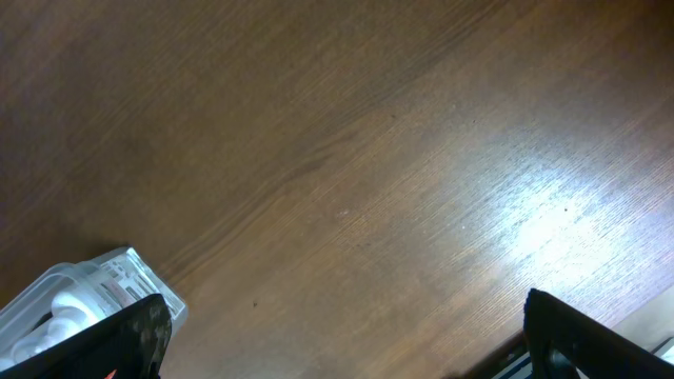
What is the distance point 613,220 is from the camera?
1.269 ft

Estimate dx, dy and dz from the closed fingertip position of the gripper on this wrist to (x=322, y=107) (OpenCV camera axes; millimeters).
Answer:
(-12, -122, 276)

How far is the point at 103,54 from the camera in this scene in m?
0.36

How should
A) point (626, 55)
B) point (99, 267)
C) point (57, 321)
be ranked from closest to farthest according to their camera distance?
1. point (57, 321)
2. point (99, 267)
3. point (626, 55)

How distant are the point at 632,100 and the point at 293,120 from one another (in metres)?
0.37

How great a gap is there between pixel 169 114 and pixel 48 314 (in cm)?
23.3

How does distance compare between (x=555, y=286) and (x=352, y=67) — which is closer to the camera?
(x=352, y=67)

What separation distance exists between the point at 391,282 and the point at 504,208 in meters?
0.15

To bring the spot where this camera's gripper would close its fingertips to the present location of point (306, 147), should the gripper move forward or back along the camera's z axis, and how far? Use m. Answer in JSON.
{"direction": "forward", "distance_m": 0.282}

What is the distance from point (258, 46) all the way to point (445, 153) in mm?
233

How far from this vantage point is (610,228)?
15.29 inches

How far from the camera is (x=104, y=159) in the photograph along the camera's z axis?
1.247ft

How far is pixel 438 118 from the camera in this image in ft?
1.22

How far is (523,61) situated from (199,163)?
0.37 m

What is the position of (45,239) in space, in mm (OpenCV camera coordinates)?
(-336, 60, 394)

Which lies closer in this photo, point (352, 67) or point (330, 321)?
point (352, 67)

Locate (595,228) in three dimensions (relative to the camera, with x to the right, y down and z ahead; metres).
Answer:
(0.300, 0.047, 0.388)

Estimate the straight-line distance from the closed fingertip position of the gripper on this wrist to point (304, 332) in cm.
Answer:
34.6

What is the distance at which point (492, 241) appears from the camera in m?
0.39

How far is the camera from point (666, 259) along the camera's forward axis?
393mm

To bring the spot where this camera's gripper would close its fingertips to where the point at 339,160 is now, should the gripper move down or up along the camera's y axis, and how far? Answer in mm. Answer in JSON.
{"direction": "up", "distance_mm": 65}

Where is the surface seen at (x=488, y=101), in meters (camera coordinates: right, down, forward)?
(0.167, -0.094, 0.368)

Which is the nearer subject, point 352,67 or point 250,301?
point 352,67

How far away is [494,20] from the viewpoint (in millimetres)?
355

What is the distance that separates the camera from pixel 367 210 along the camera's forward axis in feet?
1.27

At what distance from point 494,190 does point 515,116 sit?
8.3 centimetres

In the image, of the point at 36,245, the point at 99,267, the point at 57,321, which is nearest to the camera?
the point at 57,321
